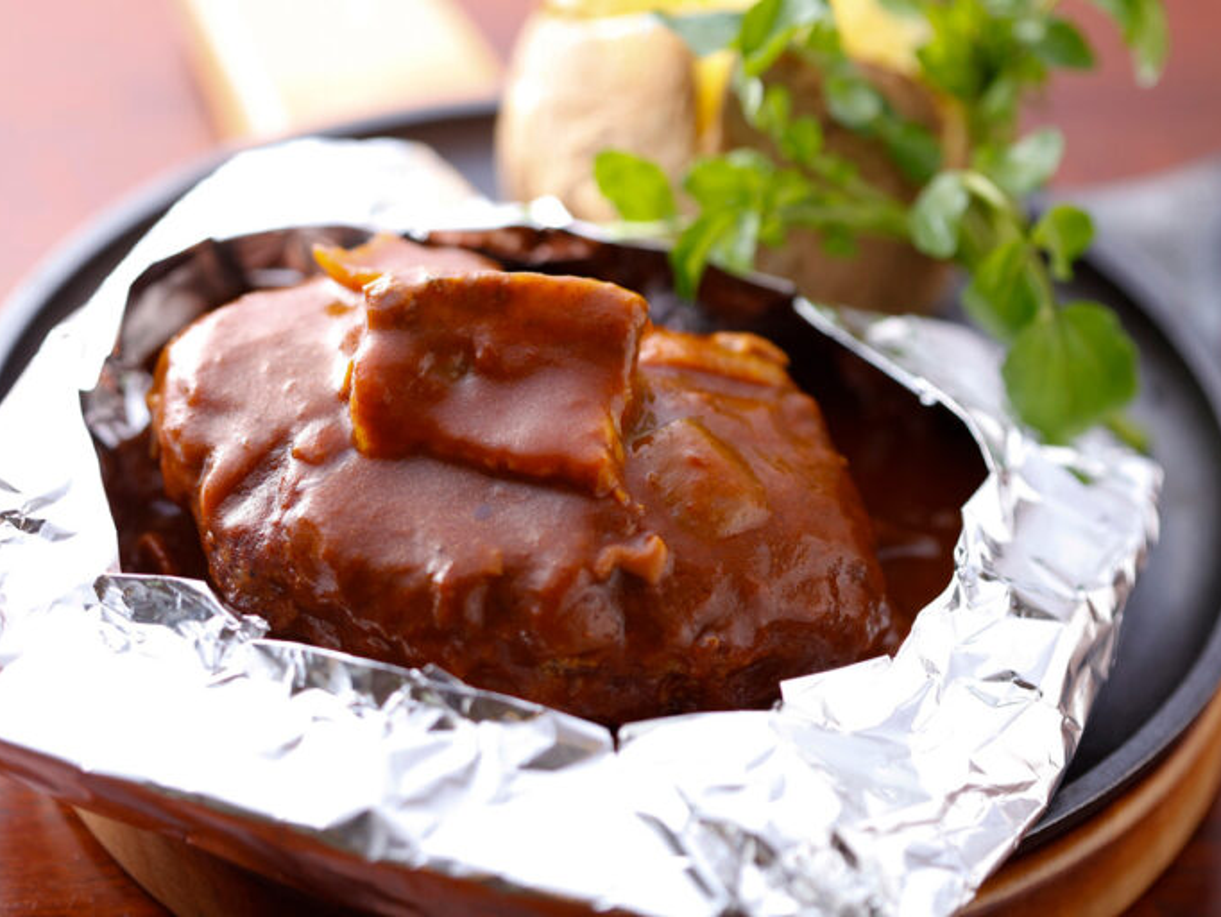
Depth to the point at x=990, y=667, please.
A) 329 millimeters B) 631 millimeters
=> A
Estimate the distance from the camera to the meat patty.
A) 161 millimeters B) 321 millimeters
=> B
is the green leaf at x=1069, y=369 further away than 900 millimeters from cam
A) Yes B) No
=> B
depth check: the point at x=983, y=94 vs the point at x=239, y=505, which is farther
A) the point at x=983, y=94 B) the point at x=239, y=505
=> A
